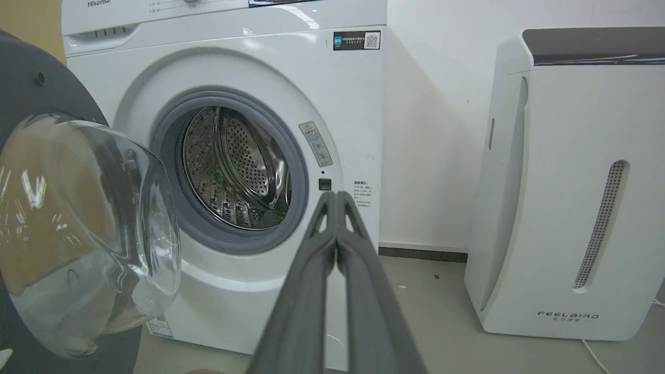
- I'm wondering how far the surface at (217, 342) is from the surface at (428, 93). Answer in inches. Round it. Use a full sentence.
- distance from the surface at (428, 93) to the surface at (217, 342) is roughly 37 inches
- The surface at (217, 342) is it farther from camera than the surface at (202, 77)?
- yes
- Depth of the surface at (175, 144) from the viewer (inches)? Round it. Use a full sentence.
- In camera coordinates, the surface at (175, 144) has a depth of 21 inches.
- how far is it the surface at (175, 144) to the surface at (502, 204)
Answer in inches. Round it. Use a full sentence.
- The surface at (175, 144) and the surface at (502, 204) are 29 inches apart.
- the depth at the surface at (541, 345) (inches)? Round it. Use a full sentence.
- Judging by eye, the surface at (541, 345) is 25 inches from the camera.
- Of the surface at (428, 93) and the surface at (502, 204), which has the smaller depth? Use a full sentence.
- Weighing the surface at (428, 93) against the surface at (502, 204) for camera distance, the nearer is the surface at (502, 204).
